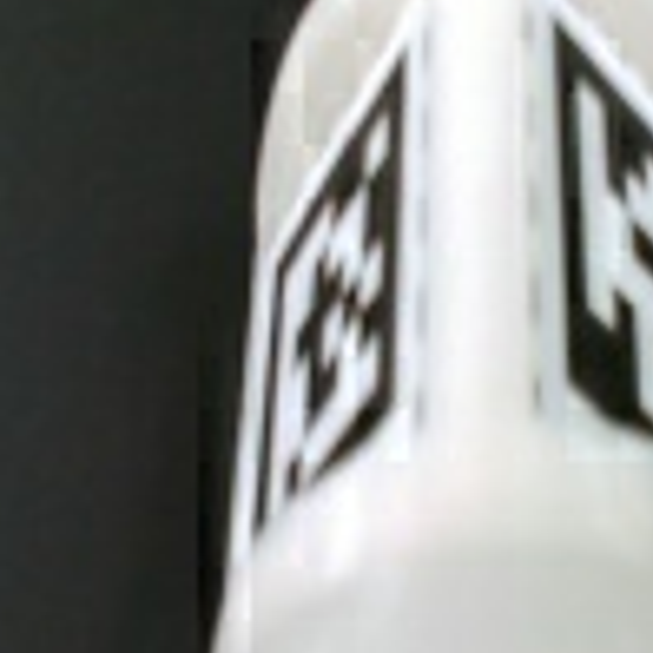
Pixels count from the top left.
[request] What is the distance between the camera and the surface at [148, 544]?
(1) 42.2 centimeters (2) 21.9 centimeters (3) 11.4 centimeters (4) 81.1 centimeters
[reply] 3
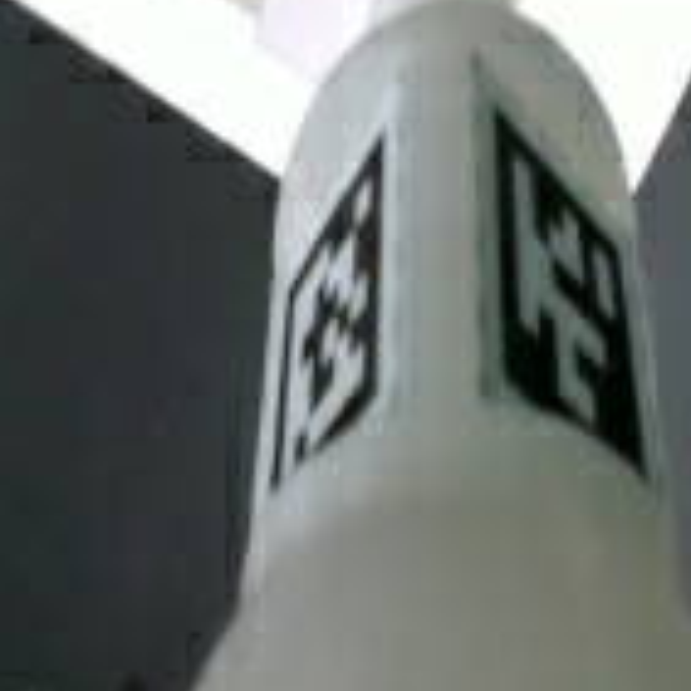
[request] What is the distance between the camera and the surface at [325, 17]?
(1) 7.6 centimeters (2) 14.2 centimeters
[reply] 2
